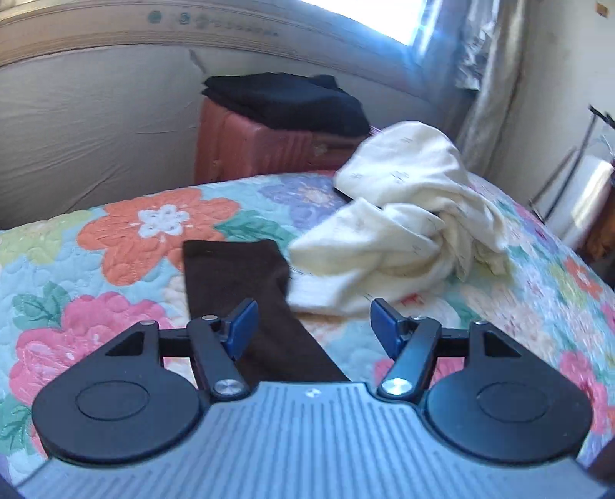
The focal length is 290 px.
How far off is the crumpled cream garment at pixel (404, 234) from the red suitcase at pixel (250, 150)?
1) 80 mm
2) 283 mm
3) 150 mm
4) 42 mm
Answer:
2
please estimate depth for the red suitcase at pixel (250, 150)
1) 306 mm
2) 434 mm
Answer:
2
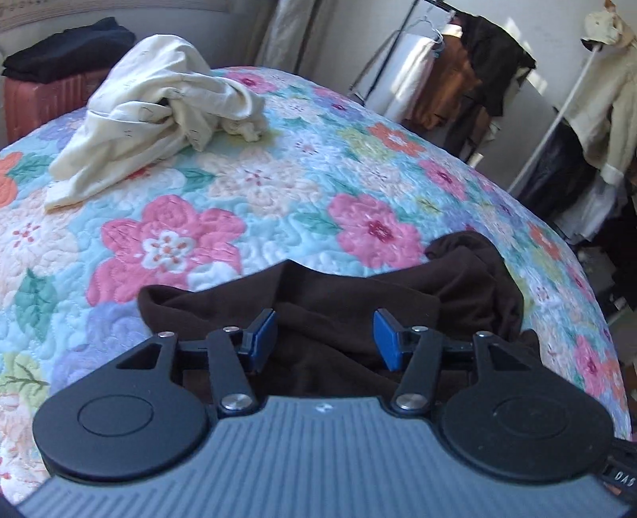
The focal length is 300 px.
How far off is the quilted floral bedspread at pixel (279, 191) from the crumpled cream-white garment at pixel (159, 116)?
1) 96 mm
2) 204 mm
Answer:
2
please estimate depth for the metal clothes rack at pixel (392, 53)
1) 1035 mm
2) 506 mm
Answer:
1
